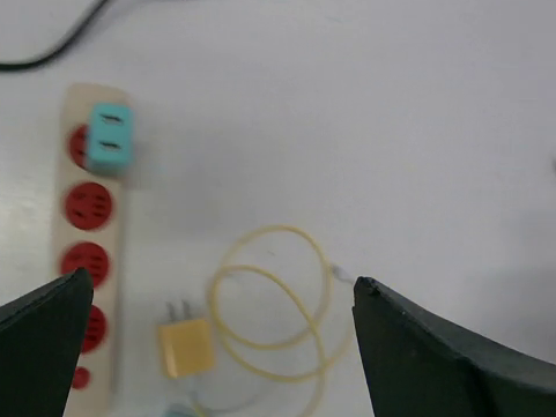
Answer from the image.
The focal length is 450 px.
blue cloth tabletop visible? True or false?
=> False.
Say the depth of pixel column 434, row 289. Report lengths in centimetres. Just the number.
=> 49.6
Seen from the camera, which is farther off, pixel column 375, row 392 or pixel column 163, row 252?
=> pixel column 163, row 252
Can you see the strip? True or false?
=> True.
